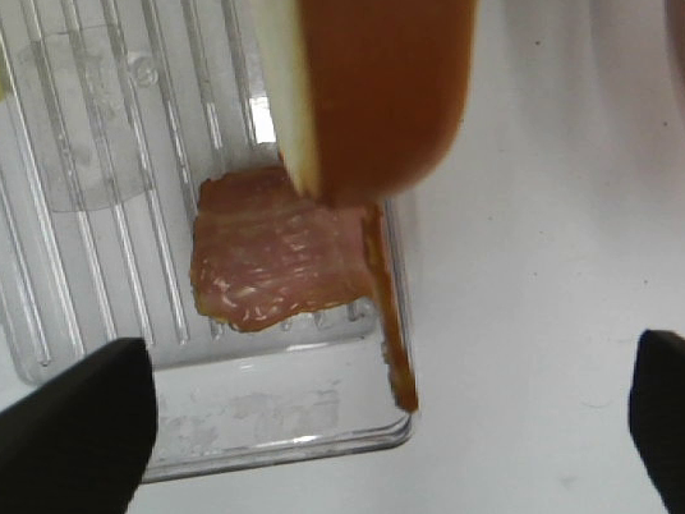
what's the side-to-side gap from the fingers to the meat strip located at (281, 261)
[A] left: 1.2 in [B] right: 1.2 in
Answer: [A]
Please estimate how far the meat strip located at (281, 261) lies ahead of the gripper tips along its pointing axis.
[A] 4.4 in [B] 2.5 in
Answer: [B]
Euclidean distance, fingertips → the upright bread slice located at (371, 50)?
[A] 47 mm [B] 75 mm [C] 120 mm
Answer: [B]
